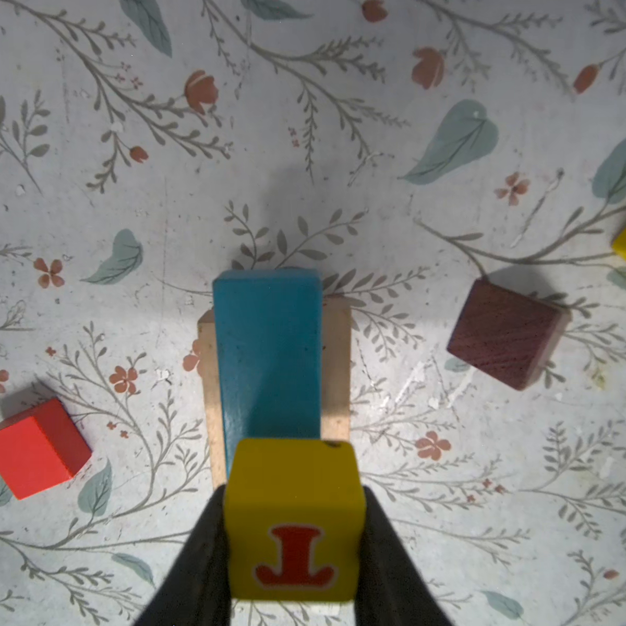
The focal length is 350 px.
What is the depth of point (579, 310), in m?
0.137
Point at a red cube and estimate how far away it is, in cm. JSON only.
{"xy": [37, 450], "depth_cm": 14.3}
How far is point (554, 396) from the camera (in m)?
0.146
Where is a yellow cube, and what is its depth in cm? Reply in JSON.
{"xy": [294, 501], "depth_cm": 7.2}
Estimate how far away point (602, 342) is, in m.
0.140
